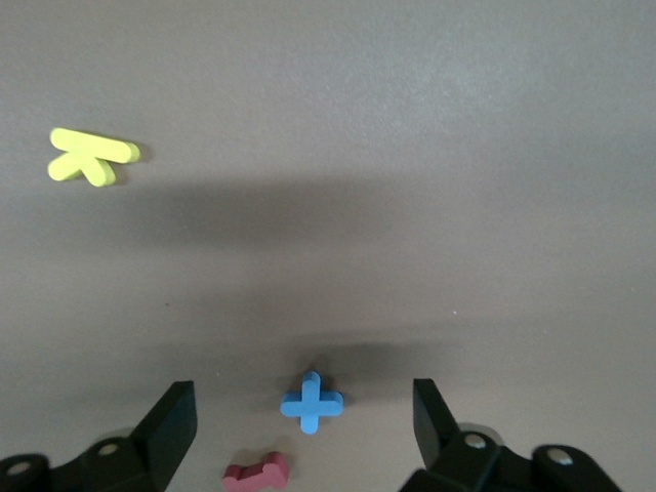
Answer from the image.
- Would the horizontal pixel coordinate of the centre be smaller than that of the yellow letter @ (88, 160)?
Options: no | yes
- no
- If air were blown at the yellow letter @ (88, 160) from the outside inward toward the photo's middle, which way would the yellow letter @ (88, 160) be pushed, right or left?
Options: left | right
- right
